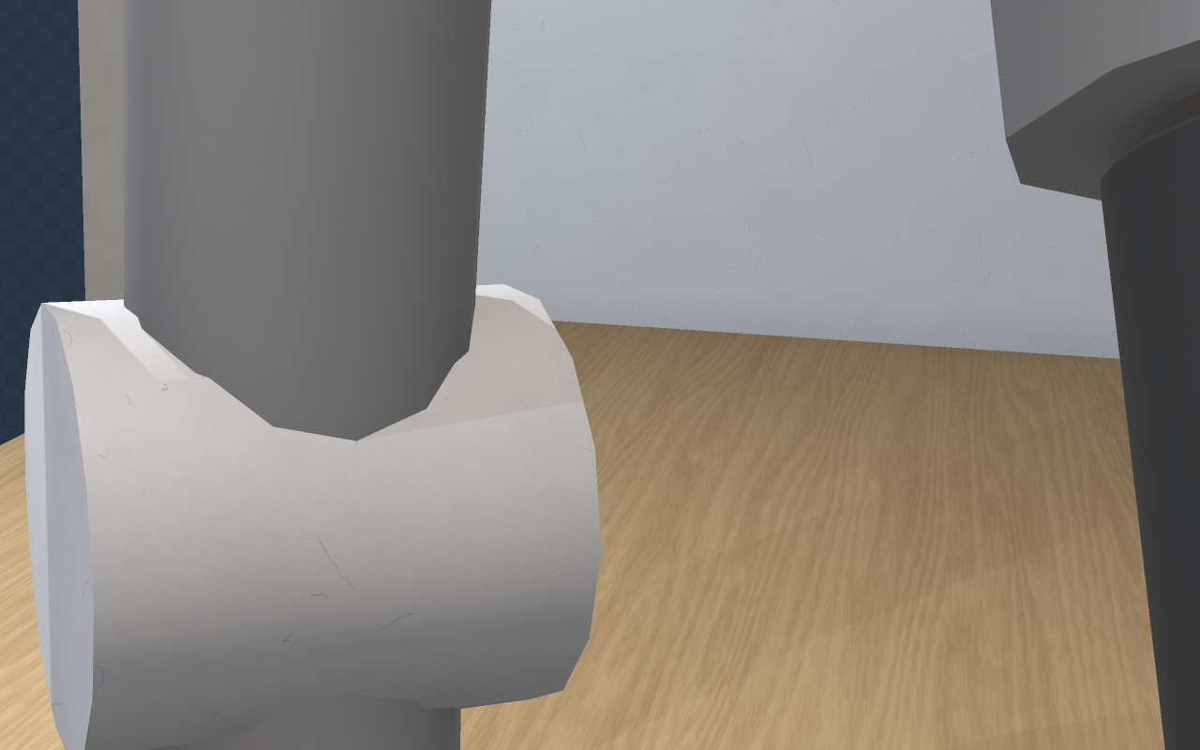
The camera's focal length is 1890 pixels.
Between the point at 1108,681 and the point at 257,715, the one that comes first in depth is the point at 257,715.
In the depth comparison of the point at 1011,389 and the point at 1179,597, the closer one is the point at 1179,597.
Checking the point at 489,162 against the point at 69,701, the farther from the camera turns out to be the point at 489,162.
In camera coordinates, the point at 1141,616 has a depth of ninety-three centimetres.
